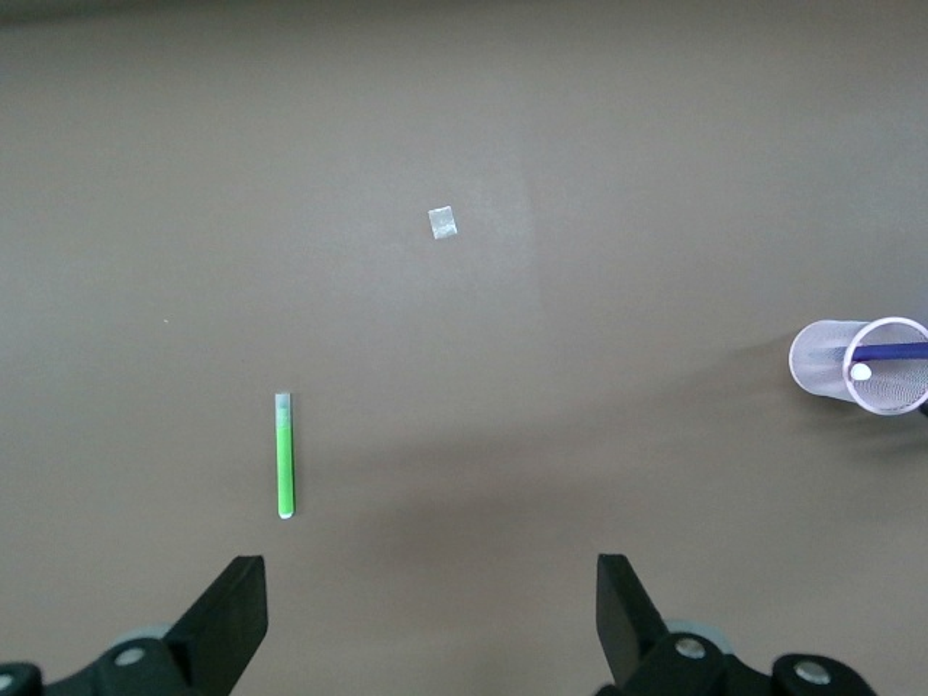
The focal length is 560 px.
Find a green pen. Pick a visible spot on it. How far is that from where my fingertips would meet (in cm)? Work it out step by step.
Where the fingertips would meet: at (433, 566), depth: about 16.4 cm
Green pen: at (284, 421), depth: about 58.0 cm
Ahead = object depth - fingertip depth = 58.0 - 16.4 = 41.6 cm
Right of the fingertips: about -17.9 cm
Down from the fingertips: about 0.7 cm
Straight-line distance = sqrt(ahead^2 + right^2 + down^2) = sqrt(41.6^2 + (-17.9)^2 + 0.7^2) = 45.3 cm
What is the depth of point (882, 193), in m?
0.585
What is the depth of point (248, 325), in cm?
57.9
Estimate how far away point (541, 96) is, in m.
0.569
